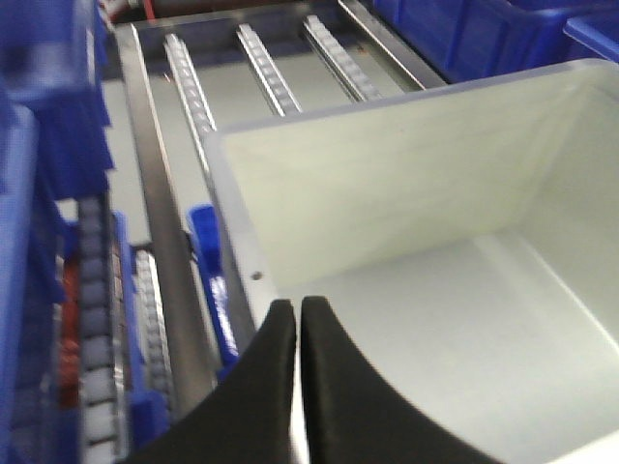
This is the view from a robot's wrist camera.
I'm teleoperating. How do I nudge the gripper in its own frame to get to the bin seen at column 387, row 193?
Right by 3.7 in, down by 3.3 in, forward by 13.2 in
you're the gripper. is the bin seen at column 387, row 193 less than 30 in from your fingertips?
Yep
